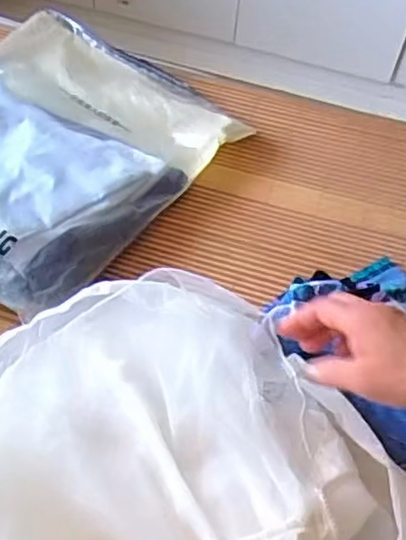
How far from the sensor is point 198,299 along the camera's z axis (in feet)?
1.68

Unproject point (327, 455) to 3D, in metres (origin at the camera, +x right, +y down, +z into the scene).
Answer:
(0.093, 0.140, 0.484)

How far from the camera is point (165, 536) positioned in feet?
1.43

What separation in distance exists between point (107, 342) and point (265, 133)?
43.5 centimetres

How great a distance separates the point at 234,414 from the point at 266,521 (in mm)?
83

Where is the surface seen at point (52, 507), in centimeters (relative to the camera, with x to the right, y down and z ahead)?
(-10.4, 16.5, 42.8)

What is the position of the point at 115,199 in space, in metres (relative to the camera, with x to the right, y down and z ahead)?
(-0.097, -0.077, 0.699)

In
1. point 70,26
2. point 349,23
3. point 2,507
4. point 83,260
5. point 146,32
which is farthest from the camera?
point 146,32

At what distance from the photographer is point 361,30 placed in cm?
156.9

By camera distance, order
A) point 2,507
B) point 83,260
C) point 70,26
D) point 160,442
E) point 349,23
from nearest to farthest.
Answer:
1. point 2,507
2. point 160,442
3. point 83,260
4. point 70,26
5. point 349,23

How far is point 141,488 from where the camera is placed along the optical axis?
451mm

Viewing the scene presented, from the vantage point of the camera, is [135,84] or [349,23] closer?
[135,84]

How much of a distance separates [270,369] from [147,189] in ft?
0.86

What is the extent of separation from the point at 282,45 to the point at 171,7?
309mm

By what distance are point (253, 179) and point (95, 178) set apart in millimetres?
198

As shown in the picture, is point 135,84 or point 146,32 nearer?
point 135,84

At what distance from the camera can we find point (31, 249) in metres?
0.64

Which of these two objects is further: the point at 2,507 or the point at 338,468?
the point at 338,468

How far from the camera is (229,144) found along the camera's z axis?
81.4 centimetres

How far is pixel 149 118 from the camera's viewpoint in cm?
82.4

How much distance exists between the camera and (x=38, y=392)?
474mm

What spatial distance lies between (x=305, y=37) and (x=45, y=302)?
4.198ft

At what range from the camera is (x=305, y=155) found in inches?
32.25
